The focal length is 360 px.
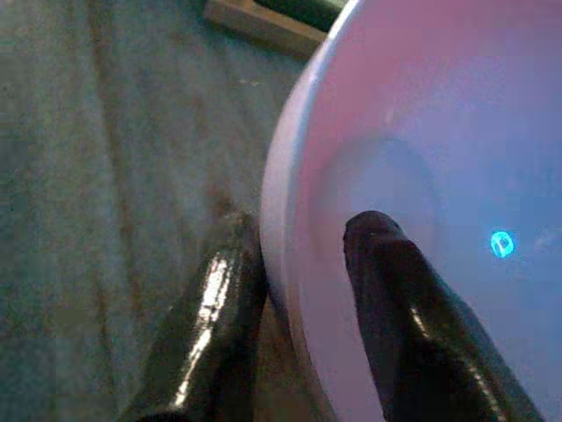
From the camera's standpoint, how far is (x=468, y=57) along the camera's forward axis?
0.401 feet

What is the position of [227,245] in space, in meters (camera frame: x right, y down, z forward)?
(-0.011, 0.008, 0.073)

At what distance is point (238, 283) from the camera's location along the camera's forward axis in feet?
0.220

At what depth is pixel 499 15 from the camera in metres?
0.116

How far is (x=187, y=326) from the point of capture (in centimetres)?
6.1

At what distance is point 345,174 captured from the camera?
0.123 metres

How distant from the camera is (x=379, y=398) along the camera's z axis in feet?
0.238

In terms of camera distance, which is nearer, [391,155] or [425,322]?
[425,322]

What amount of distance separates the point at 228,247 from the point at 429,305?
4.0 centimetres

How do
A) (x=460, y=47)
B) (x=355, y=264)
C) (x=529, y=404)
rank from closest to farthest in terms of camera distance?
(x=529, y=404) → (x=355, y=264) → (x=460, y=47)

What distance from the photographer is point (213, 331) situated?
60 millimetres

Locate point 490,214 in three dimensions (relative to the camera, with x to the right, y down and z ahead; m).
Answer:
(0.090, 0.003, 0.152)

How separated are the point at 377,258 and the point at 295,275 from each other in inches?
0.68

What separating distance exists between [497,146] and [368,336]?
0.109m

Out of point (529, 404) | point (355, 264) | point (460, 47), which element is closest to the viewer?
point (529, 404)

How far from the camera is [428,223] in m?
0.144

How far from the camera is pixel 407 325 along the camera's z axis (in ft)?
0.204

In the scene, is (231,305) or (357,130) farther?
(357,130)

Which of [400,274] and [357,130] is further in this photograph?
[357,130]

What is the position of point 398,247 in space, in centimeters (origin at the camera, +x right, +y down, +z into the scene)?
(2.4, 0.8, 7.4)

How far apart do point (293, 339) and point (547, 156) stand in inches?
5.32

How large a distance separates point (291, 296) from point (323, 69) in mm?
46

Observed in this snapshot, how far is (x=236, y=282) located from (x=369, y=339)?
3.3 centimetres
